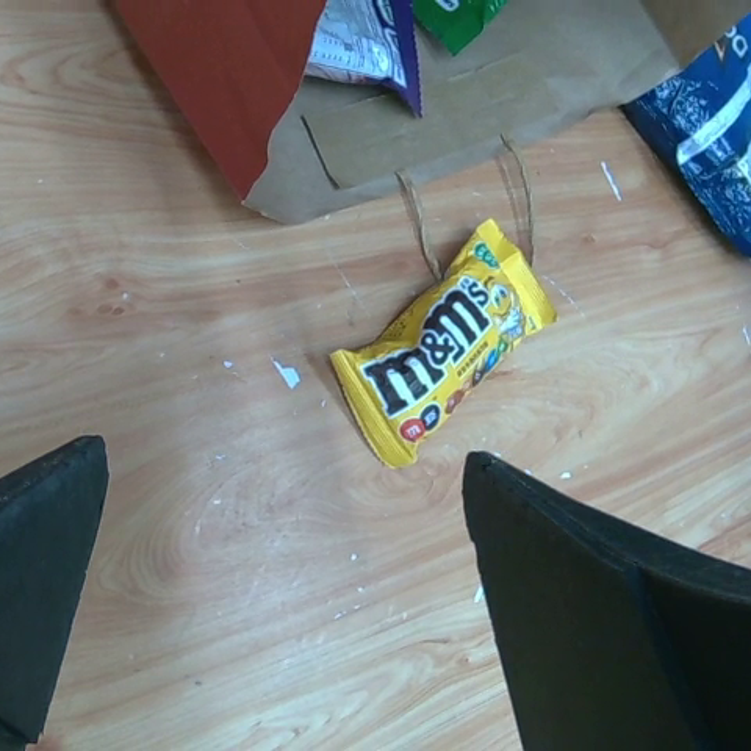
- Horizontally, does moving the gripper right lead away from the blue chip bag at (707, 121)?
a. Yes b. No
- b
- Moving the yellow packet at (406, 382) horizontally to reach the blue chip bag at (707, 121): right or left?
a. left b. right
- b
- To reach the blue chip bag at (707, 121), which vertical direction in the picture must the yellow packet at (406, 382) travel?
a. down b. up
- b
